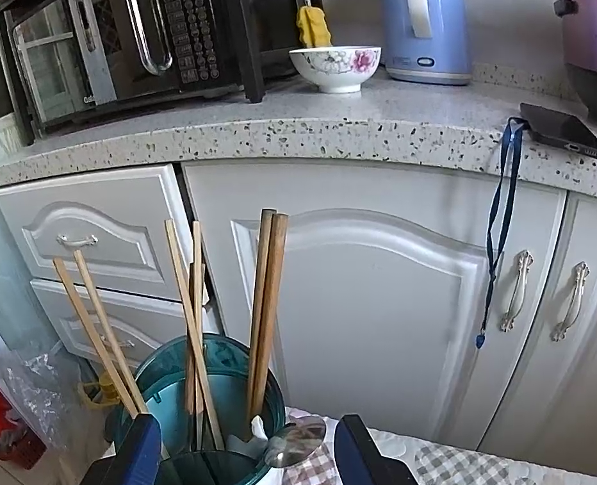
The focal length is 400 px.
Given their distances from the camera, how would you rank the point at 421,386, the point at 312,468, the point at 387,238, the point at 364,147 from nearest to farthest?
the point at 312,468
the point at 364,147
the point at 387,238
the point at 421,386

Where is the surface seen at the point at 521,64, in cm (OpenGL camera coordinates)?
(44.8, 37.6, -64.4)

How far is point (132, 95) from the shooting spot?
21.71 inches

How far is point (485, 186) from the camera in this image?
14.18 inches

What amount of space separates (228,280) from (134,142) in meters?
0.232

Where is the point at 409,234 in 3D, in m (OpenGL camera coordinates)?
(0.122, 0.012, -0.425)

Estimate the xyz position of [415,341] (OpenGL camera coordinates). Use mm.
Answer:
(155, -123, -491)

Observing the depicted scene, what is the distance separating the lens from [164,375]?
0.276 meters

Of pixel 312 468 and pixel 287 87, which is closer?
pixel 312 468

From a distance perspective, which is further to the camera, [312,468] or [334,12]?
[334,12]

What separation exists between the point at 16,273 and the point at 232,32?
694 mm

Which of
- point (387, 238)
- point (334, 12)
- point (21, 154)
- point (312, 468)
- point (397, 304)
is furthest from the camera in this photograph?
point (334, 12)

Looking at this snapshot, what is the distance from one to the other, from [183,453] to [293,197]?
0.295 meters

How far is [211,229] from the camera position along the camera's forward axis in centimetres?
51.6

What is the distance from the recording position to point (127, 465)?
0.263 feet

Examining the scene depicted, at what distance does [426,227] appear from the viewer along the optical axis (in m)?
0.412

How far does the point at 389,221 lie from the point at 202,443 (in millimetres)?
292

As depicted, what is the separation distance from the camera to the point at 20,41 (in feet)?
1.804

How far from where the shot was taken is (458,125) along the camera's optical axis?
332mm

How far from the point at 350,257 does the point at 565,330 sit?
28.5 centimetres

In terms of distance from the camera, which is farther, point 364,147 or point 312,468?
point 364,147

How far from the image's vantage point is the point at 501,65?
662 millimetres

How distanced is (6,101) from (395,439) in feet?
3.136
